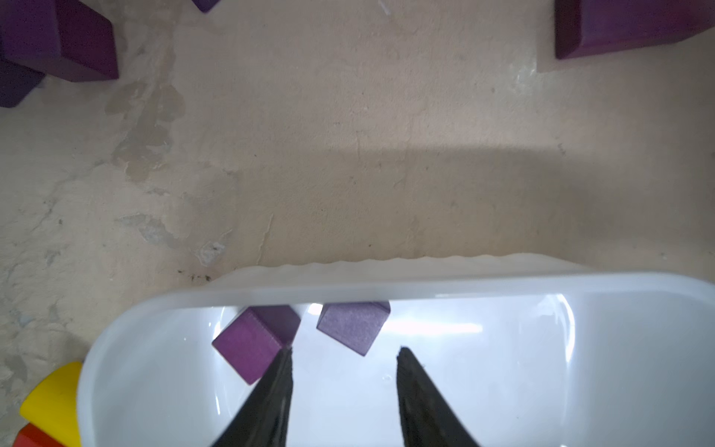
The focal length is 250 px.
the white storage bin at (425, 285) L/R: right
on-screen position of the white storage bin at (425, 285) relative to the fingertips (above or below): above
